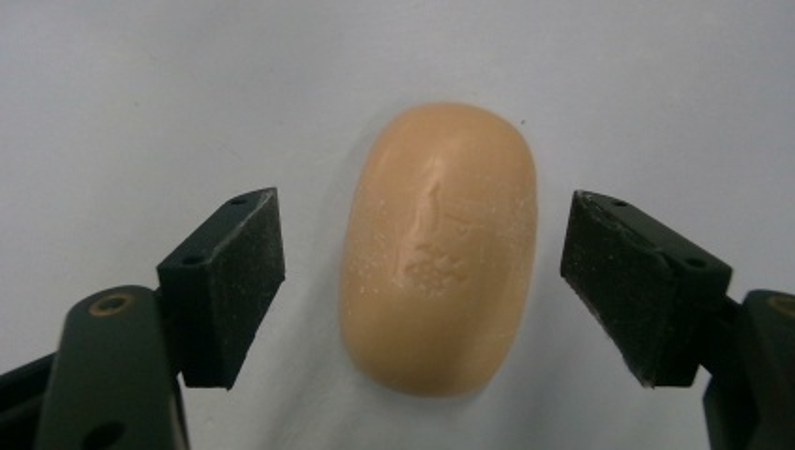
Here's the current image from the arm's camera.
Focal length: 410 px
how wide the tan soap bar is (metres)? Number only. 0.059
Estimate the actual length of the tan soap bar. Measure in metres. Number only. 0.093
